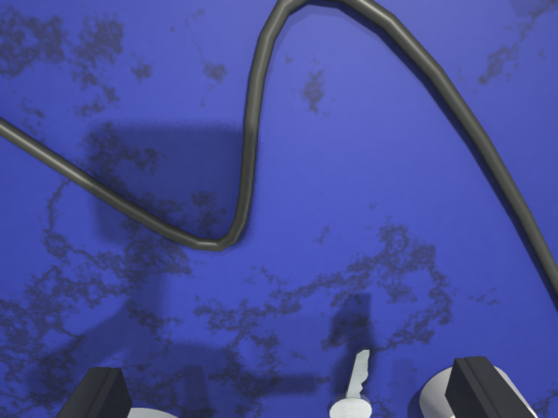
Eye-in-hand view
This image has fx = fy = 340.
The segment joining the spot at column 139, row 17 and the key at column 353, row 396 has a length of 178 millimetres.
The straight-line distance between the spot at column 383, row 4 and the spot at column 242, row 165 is 65 millimetres.
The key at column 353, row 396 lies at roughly 162 millimetres from the camera.
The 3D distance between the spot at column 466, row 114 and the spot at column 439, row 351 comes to 108 millimetres.
